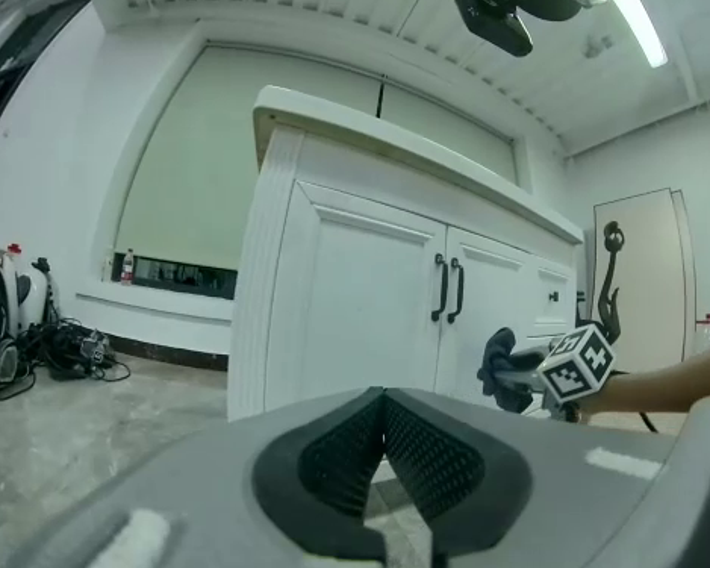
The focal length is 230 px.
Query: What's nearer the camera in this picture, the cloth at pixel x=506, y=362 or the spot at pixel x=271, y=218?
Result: the spot at pixel x=271, y=218
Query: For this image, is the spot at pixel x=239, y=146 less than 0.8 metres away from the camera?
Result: no
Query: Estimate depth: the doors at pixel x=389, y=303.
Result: 0.357 metres
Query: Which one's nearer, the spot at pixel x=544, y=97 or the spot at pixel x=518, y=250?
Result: the spot at pixel x=518, y=250
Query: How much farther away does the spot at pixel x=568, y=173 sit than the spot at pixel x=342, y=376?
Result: 1.830 metres
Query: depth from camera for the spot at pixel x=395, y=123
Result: 1.680 metres
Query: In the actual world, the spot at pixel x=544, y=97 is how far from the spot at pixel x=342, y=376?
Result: 3.305 metres
